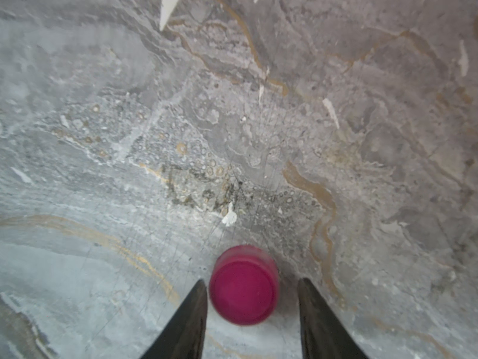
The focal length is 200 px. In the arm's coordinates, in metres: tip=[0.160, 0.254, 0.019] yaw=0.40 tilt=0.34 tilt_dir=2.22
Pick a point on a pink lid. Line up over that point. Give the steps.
Pink lid: at (243, 287)
Spot straight below the gripper: (256, 291)
Gap right in the picture ≈ -0.004 m
Gap up in the picture ≈ 0.009 m
Picture right, in the arm's axes = (cos(yaw), sin(yaw)) = (cos(0.40), sin(0.40)) = (0.921, 0.389)
Picture up, in the arm's axes = (-sin(yaw), cos(yaw)) = (-0.389, 0.921)
Move = gap right * picture right + gap up * picture up = -0.004 * (0.921, 0.389) + 0.009 * (-0.389, 0.921) = (-0.007, 0.007) m
Goal = tip + move = (0.160, 0.254) + (-0.007, 0.007) = (0.153, 0.261) m
Distance to move = sqrt((-0.007)^2 + 0.007^2) = 0.010 m
Lined up already (within 0.02 m)? 0.010 < 0.02, so yes
